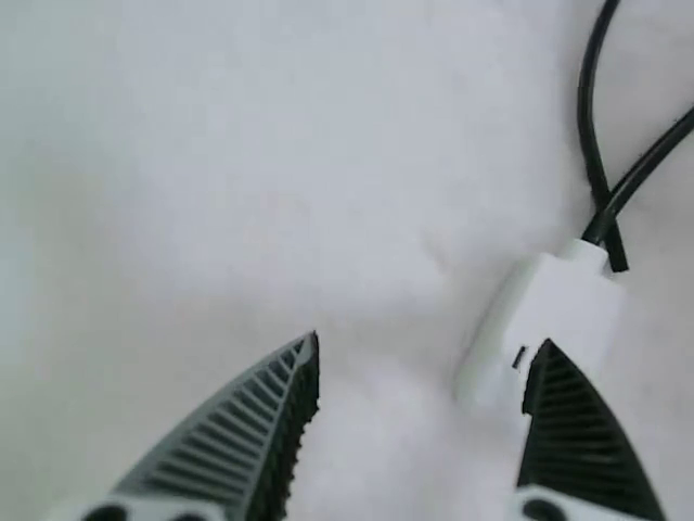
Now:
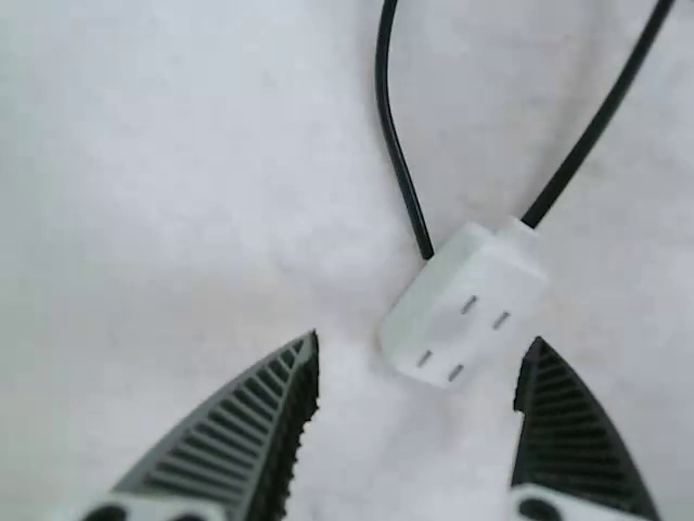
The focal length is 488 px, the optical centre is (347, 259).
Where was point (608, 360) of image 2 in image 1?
out of view
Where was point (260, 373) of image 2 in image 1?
on the gripper
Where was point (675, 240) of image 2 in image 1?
out of view
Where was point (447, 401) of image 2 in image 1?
hidden
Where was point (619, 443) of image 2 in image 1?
on the gripper
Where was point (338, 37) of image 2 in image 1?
[526, 30]
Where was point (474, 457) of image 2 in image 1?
hidden
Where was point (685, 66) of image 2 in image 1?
out of view
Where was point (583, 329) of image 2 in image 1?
out of view
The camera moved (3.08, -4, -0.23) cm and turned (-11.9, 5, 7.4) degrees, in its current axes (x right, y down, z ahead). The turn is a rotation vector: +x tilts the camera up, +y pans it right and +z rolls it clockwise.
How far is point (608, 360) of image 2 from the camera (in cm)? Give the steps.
In image 1: out of view, so can't triangulate
Estimated depth ~ 16.1 cm
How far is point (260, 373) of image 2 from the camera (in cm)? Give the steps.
In image 1: it moves with the camera, so can't triangulate
Estimated depth ~ 10.9 cm
